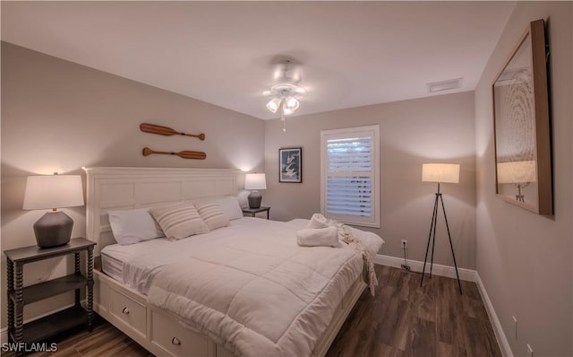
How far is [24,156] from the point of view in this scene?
83.0 inches

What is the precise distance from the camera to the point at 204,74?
267 cm

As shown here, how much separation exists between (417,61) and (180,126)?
118 inches

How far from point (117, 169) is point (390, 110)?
369 cm

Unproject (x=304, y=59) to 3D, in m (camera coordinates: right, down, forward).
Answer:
(0.18, -1.15, 2.32)

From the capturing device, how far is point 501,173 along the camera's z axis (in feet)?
5.90

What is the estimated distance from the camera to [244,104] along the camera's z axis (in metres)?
3.84

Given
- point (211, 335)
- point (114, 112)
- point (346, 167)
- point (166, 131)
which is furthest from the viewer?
point (346, 167)

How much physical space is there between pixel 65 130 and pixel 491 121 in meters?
4.03

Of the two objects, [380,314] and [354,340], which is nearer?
[354,340]

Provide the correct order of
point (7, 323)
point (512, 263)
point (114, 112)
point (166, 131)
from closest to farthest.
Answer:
point (512, 263) → point (7, 323) → point (114, 112) → point (166, 131)

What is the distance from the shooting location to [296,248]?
7.08 ft

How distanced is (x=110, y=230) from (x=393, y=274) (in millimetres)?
3547

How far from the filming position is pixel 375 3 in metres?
1.56

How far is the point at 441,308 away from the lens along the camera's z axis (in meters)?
2.51

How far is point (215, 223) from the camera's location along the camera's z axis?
9.90 feet

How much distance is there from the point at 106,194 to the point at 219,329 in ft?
6.78

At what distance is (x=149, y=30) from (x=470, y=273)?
439 centimetres

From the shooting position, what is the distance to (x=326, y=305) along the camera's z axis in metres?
1.53

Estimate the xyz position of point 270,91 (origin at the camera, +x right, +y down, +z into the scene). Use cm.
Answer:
(-20, -109, 298)

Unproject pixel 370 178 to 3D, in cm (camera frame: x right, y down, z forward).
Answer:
(133, 1, 380)

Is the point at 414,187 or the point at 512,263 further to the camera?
the point at 414,187

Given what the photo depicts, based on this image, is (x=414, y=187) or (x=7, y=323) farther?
(x=414, y=187)
